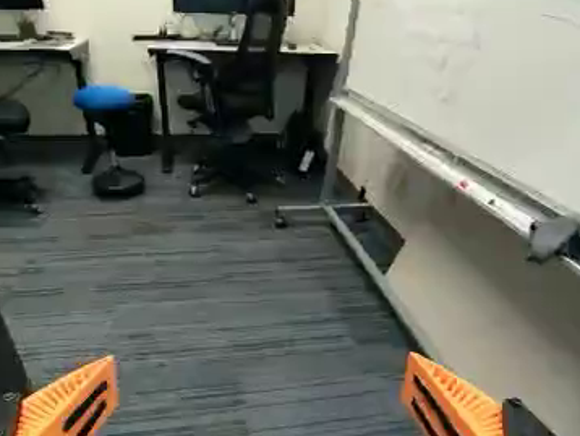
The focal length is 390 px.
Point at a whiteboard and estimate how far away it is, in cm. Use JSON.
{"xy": [558, 18], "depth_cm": 76.5}
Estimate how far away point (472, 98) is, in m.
1.016
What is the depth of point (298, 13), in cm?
281.9
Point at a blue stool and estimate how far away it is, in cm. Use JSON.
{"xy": [112, 107], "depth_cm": 204.3}
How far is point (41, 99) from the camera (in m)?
2.911
